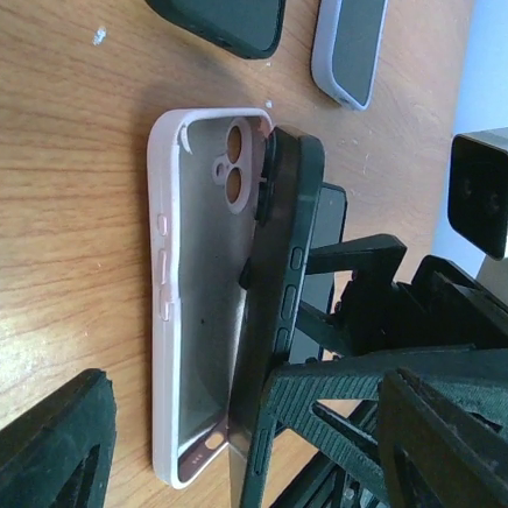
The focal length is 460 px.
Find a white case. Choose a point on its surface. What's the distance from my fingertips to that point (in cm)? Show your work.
Where the fingertips would meet: pixel (246, 396), depth ≈ 9.5 cm
White case: pixel (180, 134), depth ≈ 14.4 cm
Forward = object depth − fingertip depth = 14.4 − 9.5 = 4.9 cm
Right of the fingertips ≈ -2.0 cm
Down from the fingertips ≈ -6.5 cm
Total distance = √(forward² + right² + down²) = √(4.9² + (-2.0)² + (-6.5)²) = 8.4 cm
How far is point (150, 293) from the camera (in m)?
0.168
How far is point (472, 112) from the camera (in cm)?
73.3
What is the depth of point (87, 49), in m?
0.128
